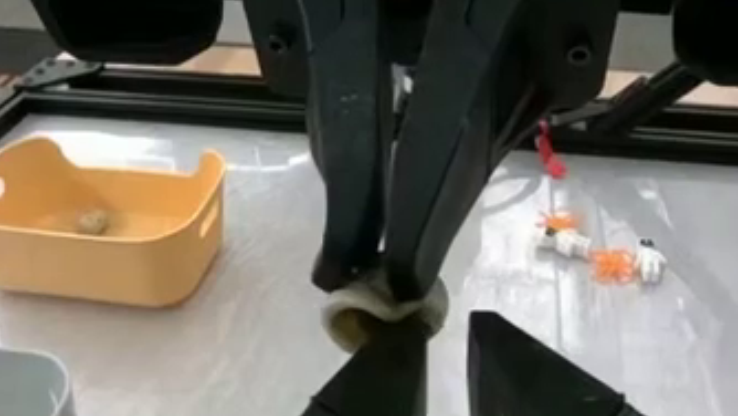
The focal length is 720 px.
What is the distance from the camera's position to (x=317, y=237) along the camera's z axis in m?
0.485

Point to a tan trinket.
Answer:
(352,317)

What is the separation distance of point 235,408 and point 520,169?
29.8 centimetres

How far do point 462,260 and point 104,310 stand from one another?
224 mm

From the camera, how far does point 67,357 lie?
1.304ft

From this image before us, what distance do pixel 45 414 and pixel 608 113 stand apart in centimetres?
44.9

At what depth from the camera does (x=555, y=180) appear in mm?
546

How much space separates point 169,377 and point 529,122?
0.298m

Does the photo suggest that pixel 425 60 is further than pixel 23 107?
No

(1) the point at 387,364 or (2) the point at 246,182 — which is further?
(2) the point at 246,182

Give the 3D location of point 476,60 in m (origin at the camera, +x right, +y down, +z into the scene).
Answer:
(0.016, -0.022, 0.109)

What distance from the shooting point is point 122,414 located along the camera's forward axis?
14.29 inches

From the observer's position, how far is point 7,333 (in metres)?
0.413

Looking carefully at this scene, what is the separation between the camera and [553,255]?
0.469 meters

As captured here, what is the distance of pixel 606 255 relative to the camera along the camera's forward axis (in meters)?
0.464

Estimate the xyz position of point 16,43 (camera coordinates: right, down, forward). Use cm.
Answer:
(-145.1, -67.8, 297.0)

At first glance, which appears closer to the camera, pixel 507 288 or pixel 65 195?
pixel 507 288

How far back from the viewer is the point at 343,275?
99 millimetres
